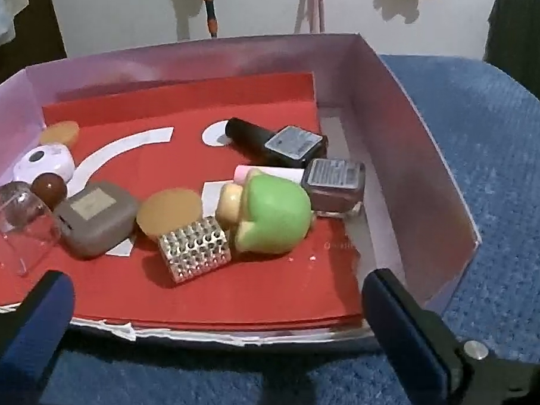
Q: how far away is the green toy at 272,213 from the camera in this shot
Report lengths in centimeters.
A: About 16.7 centimeters
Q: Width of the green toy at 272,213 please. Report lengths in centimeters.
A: About 4.6 centimeters
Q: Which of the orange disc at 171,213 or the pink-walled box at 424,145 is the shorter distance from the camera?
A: The pink-walled box
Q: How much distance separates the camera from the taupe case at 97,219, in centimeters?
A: About 19.6 centimeters
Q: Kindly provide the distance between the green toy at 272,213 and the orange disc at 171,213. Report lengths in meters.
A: About 0.058 meters
